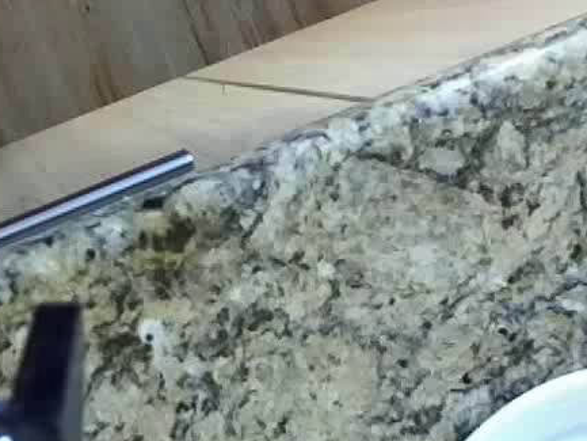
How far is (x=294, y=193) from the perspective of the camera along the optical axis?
396 millimetres

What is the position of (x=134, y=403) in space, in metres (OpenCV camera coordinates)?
(-0.063, 0.073, 0.391)

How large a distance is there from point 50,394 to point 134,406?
27.4 centimetres

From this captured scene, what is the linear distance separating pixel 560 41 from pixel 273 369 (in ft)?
0.581

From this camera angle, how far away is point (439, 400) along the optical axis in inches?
17.00

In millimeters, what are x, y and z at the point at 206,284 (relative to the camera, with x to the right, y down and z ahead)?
(-35, 25, 392)

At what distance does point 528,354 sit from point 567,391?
21mm

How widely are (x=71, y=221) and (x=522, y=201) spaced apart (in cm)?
18.6

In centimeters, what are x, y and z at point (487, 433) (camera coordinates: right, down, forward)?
(8.0, 9.0, 43.2)

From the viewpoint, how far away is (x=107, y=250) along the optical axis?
0.377m

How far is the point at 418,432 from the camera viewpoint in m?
0.431

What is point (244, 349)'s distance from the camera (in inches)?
15.80

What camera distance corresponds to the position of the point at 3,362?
1.223 feet

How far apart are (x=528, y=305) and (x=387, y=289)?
0.210 feet

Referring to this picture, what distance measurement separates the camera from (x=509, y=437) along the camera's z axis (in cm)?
43.5

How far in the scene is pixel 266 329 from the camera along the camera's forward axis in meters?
0.403

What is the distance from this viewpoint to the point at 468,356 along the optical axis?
432 millimetres

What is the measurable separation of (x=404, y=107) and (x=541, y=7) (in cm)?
12.5
